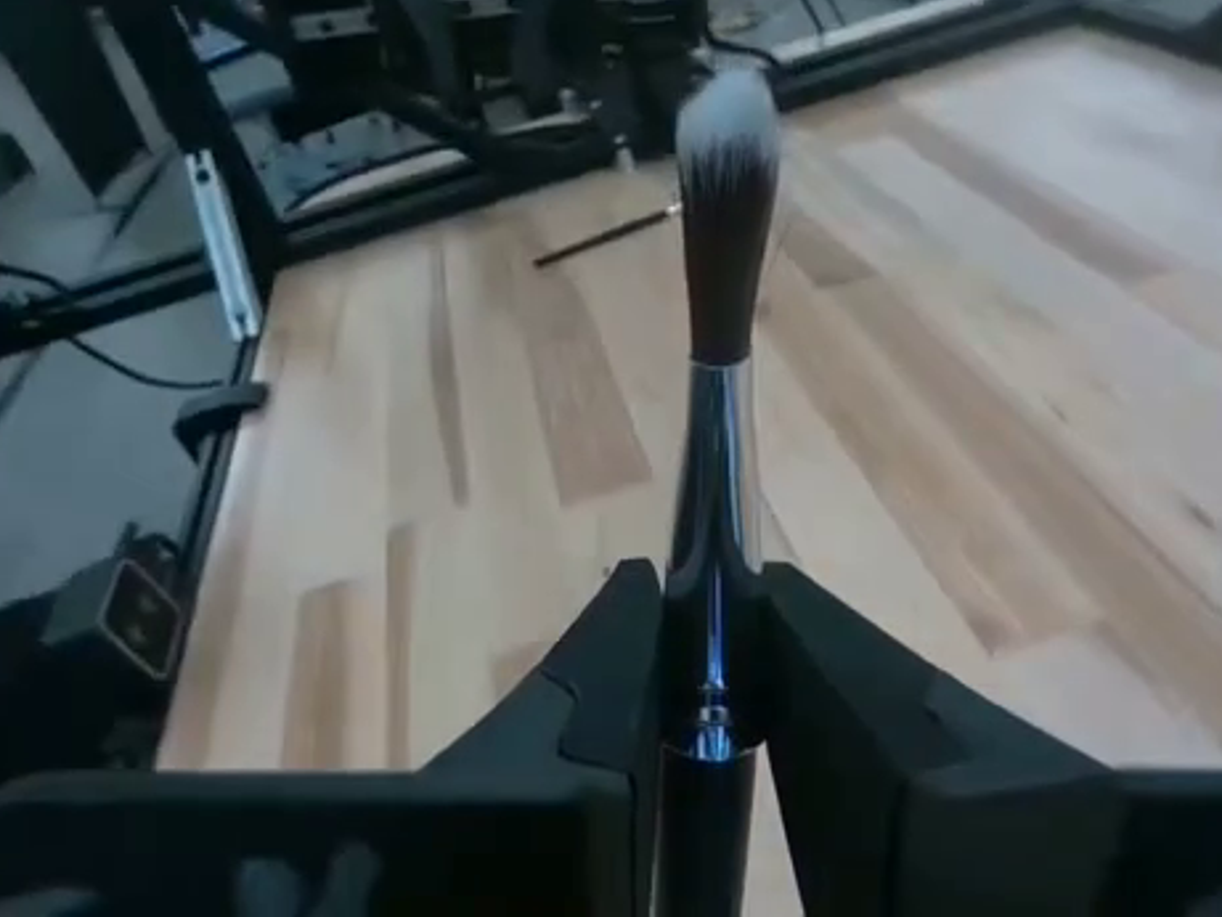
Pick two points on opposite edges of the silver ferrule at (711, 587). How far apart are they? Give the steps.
True span: about 4.1 cm
Edges: (699, 756), (728, 367)
Span in pixels = sqrt((728 - 699)^2 + (756 - 367)^2) = 390 px
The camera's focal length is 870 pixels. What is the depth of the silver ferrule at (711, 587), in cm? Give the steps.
Distance from the camera = focal length * true span / span in pixels = 870 * 4.1 / 390 = 9.1 cm
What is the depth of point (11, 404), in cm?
276.2
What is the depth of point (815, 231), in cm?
57.1
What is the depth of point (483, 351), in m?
0.549
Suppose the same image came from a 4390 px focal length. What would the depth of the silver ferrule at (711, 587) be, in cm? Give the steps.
Distance from the camera = focal length * true span / span in pixels = 4390 * 4.1 / 390 = 46.2 cm
